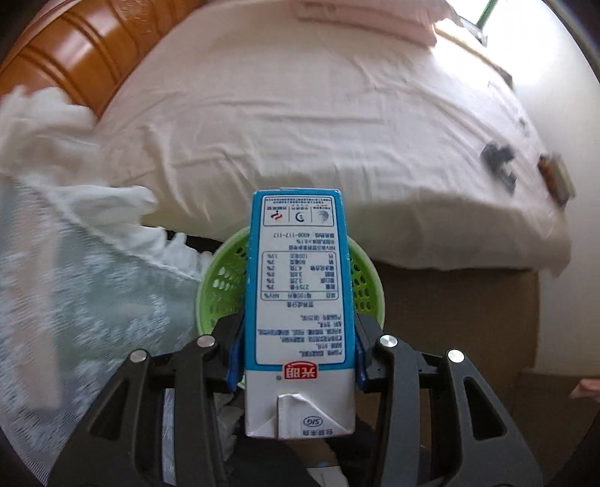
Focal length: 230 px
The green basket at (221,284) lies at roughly 35.4 centimetres from the camera.
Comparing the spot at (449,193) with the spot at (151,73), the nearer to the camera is the spot at (449,193).
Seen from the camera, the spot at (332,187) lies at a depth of 38.3 centimetres.
